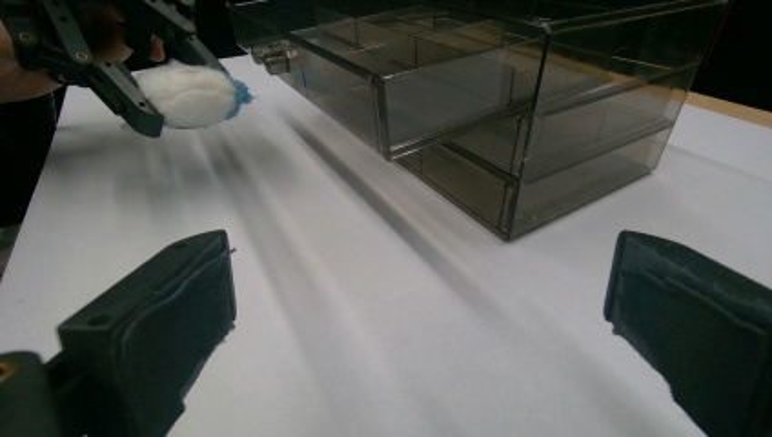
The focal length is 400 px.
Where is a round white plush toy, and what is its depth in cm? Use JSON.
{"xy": [197, 95], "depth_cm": 20.9}
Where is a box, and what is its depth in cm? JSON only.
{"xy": [512, 95], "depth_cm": 17.2}
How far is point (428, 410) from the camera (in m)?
0.138
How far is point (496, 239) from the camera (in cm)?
21.2
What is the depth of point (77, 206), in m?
0.254
